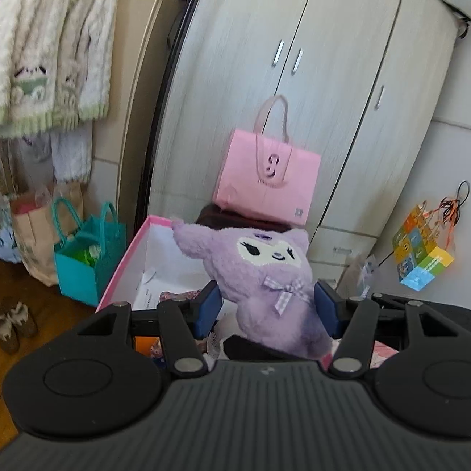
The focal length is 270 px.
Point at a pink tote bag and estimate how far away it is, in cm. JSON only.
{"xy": [267, 177], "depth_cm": 87.8}
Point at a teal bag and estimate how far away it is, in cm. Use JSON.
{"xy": [82, 282], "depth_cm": 71.8}
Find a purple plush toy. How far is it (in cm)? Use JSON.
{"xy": [262, 270], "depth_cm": 14.5}
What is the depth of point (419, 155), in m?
1.086
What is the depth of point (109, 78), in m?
0.727
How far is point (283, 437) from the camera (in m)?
0.038
